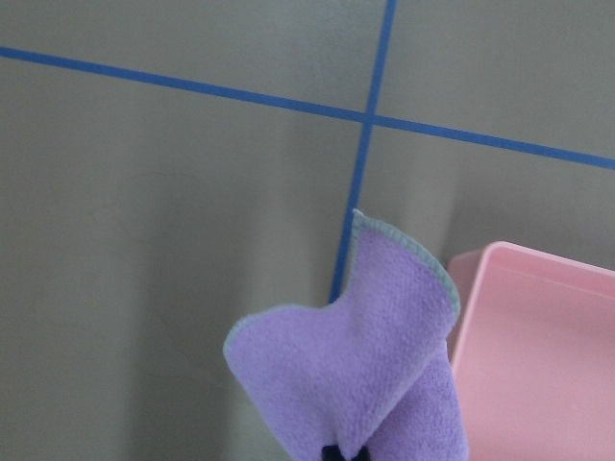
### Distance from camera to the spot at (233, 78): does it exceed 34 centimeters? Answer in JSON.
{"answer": true}

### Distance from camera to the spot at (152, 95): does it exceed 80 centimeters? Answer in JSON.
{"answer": false}

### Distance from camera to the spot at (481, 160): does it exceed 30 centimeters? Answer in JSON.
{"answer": true}

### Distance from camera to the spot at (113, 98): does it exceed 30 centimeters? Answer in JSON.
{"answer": true}

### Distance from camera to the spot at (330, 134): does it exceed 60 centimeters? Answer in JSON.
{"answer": false}

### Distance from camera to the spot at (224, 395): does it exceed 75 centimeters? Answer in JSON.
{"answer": false}

